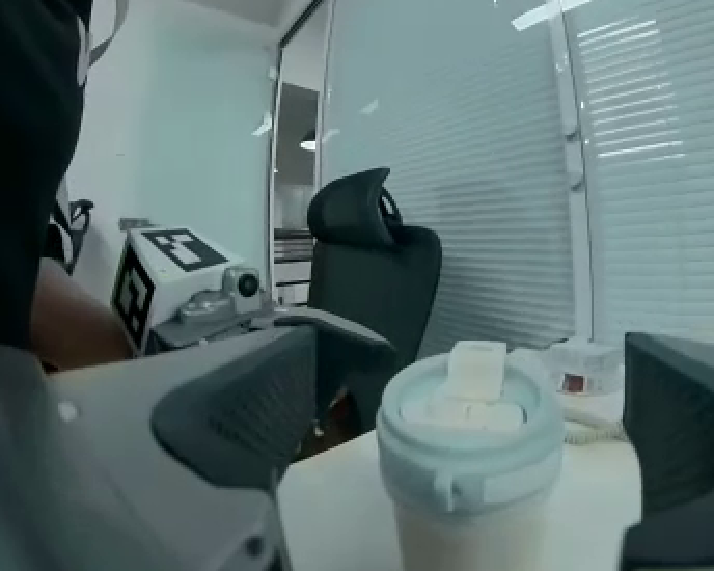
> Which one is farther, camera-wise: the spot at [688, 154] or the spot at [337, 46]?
spot at [337, 46]
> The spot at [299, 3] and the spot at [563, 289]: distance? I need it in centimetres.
217.0
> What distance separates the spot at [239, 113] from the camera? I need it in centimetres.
192.4
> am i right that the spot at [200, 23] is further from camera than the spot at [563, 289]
yes
